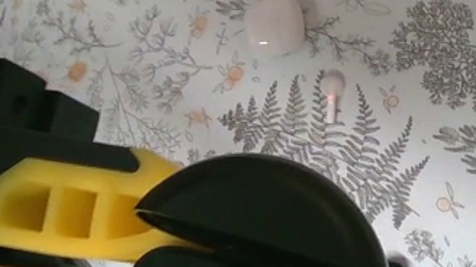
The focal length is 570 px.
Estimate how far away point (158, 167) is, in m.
0.128
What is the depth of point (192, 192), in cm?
10.1
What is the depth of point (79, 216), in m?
0.132
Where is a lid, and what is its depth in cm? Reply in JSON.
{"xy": [270, 214], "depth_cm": 9.6}
